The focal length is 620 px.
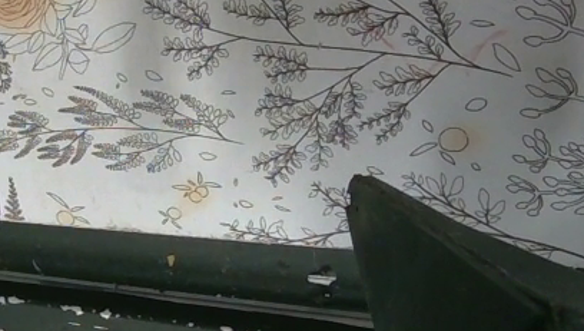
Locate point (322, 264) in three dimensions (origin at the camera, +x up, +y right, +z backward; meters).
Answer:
(-0.040, 0.011, -0.266)

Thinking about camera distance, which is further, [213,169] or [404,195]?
[213,169]

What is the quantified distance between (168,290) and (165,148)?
7.9cm

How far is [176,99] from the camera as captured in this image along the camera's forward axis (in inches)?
9.00

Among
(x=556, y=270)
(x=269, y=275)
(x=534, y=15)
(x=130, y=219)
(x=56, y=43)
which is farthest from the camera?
(x=269, y=275)

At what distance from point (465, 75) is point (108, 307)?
18.2 centimetres

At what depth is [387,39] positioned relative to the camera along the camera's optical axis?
0.207 meters

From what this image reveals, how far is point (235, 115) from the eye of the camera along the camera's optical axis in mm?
227

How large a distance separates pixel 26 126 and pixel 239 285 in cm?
11.6

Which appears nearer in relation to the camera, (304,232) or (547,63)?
(547,63)

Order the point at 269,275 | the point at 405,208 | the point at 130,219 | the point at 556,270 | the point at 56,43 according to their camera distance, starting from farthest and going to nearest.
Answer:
the point at 269,275
the point at 130,219
the point at 56,43
the point at 405,208
the point at 556,270

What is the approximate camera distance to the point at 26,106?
241 millimetres

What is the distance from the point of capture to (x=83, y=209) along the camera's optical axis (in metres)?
0.257

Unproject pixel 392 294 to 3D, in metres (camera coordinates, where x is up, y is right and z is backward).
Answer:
(-0.025, 0.019, -0.127)

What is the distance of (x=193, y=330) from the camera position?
0.889ft

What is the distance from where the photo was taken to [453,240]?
0.108 metres

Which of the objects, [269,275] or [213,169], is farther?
[269,275]

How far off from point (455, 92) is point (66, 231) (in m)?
0.175

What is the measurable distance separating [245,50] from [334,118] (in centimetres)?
3.9

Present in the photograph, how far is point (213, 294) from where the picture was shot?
28.1 centimetres

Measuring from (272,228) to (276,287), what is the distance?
0.043m

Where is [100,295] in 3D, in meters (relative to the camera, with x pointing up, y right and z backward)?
(-0.061, -0.089, -0.283)

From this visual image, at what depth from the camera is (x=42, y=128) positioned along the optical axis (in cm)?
24.4
